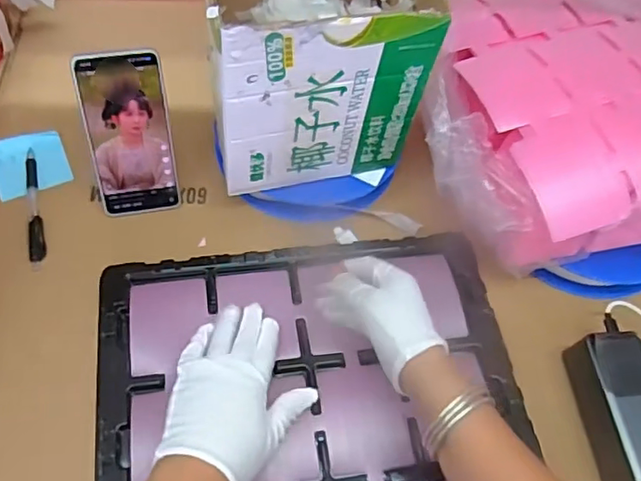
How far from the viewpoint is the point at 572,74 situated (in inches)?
21.14

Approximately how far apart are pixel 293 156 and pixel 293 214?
0.086 meters

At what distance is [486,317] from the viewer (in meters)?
0.581

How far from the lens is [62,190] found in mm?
587

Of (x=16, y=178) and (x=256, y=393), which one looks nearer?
(x=256, y=393)

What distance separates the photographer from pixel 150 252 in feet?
1.869

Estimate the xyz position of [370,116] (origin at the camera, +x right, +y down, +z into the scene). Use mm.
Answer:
(45, -113, 525)

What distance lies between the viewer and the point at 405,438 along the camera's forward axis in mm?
510

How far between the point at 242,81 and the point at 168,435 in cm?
27.8

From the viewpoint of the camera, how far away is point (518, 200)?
1.587 feet

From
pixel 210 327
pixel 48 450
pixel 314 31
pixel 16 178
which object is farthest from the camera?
pixel 16 178

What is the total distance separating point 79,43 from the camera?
0.708 m

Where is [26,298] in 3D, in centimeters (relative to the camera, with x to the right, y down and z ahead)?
(-27.8, 5.5, 53.2)

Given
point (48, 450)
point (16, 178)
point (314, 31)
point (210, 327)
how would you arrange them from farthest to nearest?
1. point (16, 178)
2. point (210, 327)
3. point (48, 450)
4. point (314, 31)

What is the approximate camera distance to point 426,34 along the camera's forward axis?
1.476 feet

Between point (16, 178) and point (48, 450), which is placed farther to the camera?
point (16, 178)

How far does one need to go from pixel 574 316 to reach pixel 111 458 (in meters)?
0.437

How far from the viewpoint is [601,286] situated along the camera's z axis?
61.0 centimetres

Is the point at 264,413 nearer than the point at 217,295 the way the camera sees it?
Yes

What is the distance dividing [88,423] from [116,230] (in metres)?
0.191

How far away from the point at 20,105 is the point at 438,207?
1.615ft

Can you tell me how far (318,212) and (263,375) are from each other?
0.190 metres

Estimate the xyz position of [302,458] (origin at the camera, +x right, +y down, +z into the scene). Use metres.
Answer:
(-0.015, 0.183, 0.493)
